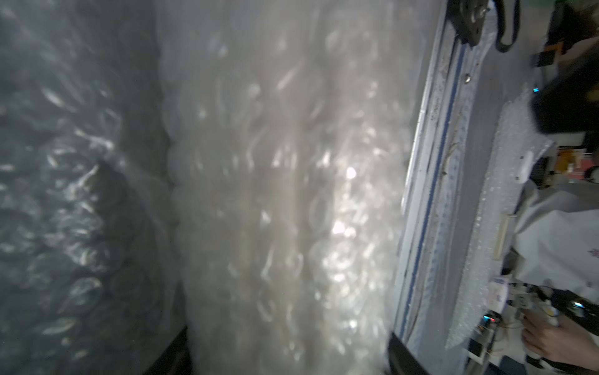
[INFO] pixel <430, 207> camera distance: 20.4 cm
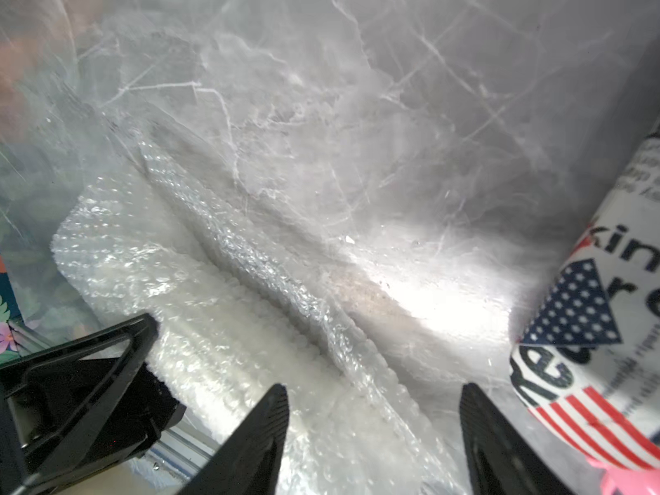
[INFO] pixel <357, 194> camera distance: 15.8 cm
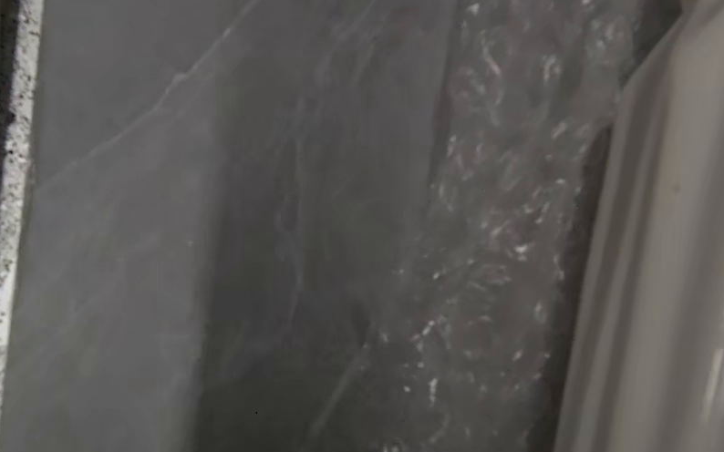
[INFO] pixel <513, 85> camera distance: 14.1 cm
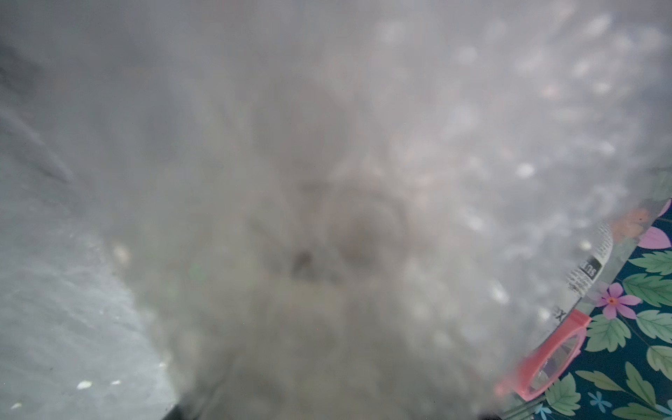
[INFO] pixel <63, 69> camera distance: 7.3 cm
